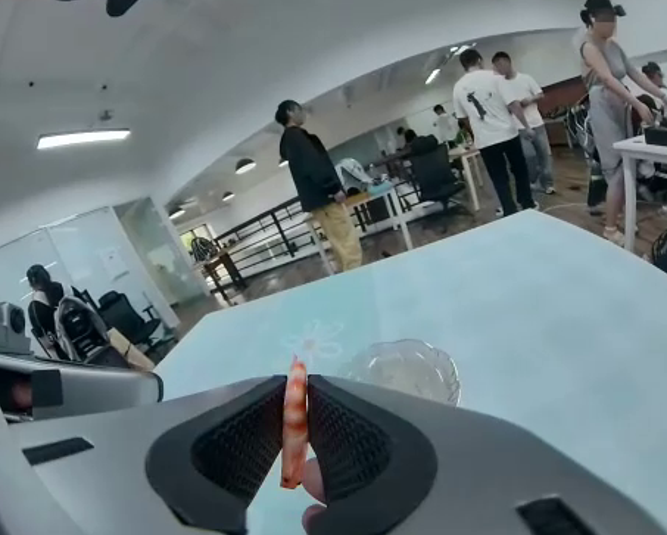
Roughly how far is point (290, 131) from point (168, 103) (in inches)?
109.84

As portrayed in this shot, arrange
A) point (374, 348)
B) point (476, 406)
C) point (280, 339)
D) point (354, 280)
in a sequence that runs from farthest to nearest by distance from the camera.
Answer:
point (354, 280), point (280, 339), point (374, 348), point (476, 406)

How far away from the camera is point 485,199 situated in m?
2.50

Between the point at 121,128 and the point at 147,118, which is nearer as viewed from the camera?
the point at 121,128

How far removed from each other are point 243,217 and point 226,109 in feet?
8.72

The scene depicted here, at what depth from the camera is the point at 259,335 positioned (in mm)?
516

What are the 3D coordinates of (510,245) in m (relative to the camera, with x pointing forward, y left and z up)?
(0.420, -0.376, 0.045)

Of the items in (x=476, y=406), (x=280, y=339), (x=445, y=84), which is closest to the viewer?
(x=476, y=406)

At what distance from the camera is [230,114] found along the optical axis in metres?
2.47

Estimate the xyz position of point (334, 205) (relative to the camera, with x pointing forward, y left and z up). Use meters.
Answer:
(1.626, -0.015, 0.458)

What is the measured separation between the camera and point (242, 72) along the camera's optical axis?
7.266 ft

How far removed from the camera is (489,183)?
296.5 centimetres

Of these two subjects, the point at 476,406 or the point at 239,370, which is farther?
the point at 239,370

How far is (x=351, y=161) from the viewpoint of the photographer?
2076 mm

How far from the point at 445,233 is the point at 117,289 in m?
4.00

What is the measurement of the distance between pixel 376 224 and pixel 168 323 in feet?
10.98

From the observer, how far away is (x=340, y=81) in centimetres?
224.0

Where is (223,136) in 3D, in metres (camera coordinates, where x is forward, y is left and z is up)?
(2.609, 1.497, 1.847)

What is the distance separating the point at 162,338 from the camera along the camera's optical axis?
99.24 inches

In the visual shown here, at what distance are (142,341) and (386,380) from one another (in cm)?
291.0

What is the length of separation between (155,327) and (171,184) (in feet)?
7.70

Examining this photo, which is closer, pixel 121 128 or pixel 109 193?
pixel 121 128

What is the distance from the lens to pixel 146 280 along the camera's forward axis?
2595 mm
